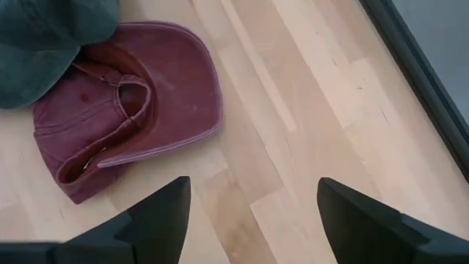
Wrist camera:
1. If the green hat at (26, 34) tows the maroon hat at (132, 104) behind it, which way is the pair heading in the image, left or right?
Left
2. If rows were numbered upward starting from the bottom edge, which of the maroon hat at (132, 104) or the green hat at (26, 34) would be in a lower-numbered row?
The maroon hat
3. A box must be placed so both the maroon hat at (132, 104) and the green hat at (26, 34) are to its right in the image. Which one should it sit just beside, the maroon hat at (132, 104) or the green hat at (26, 34)?
The green hat
